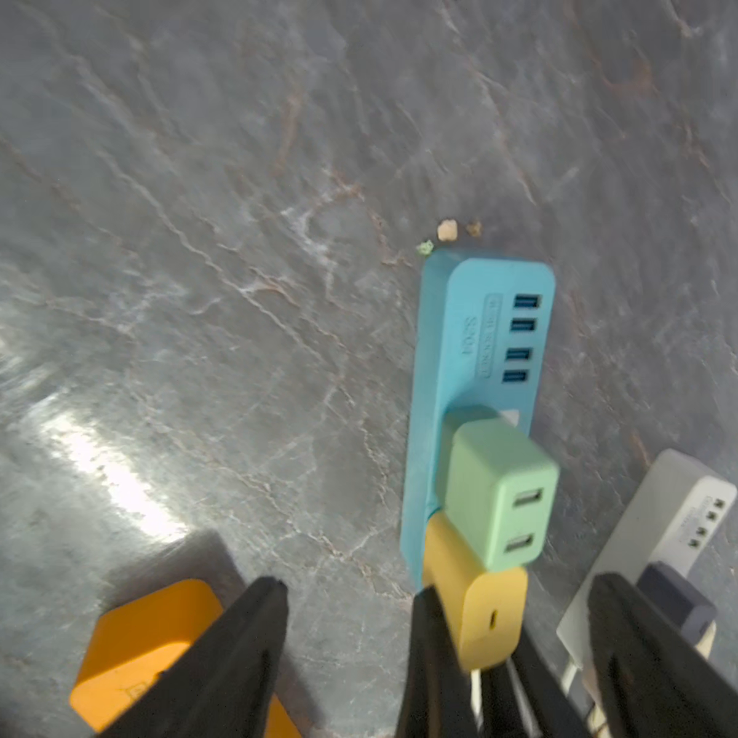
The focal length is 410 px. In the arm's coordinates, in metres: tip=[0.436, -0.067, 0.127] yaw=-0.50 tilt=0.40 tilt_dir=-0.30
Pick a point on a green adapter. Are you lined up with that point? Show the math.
Green adapter: pixel (496, 493)
Spot straight below the gripper: (335, 390)
Offset right in the image ≈ 0.028 m
Offset up in the image ≈ 0.006 m, ignoring height (the point only appears below the landing spot because of the viewpoint)
Image right, in the arm's axes = (cos(yaw), sin(yaw)) = (cos(-0.50), sin(-0.50)) = (0.878, -0.479)
Image up, in the arm's axes = (-sin(yaw), cos(yaw)) = (0.479, 0.878)
Move = offset right × image right + offset up × image up = 0.028 × (0.878, -0.479) + 0.006 × (0.479, 0.878) = (0.027, -0.008) m
New position = tip + move = (0.436, -0.067) + (0.027, -0.008) = (0.463, -0.075) m
Distance to move = √(0.027² + (-0.008)²) = 0.028 m
Lined up (within 0.02 m)? 0.028 ≥ 0.02, so no
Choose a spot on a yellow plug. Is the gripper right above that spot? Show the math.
Yellow plug: pixel (480, 598)
Spot straight below the gripper: (335, 390)
Offset right in the image ≈ 0.023 m
Offset up in the image ≈ -0.028 m
Image right, in the arm's axes = (cos(yaw), sin(yaw)) = (cos(-0.50), sin(-0.50)) = (0.878, -0.479)
Image up, in the arm's axes = (-sin(yaw), cos(yaw)) = (0.479, 0.878)
Move = offset right × image right + offset up × image up = 0.023 × (0.878, -0.479) + (-0.028) × (0.479, 0.878) = (0.007, -0.036) m
New position = tip + move = (0.436, -0.067) + (0.007, -0.036) = (0.443, -0.103) m
Distance to move = √(0.007² + (-0.036)²) = 0.037 m
Lined up (within 0.02 m)? 0.037 ≥ 0.02, so no
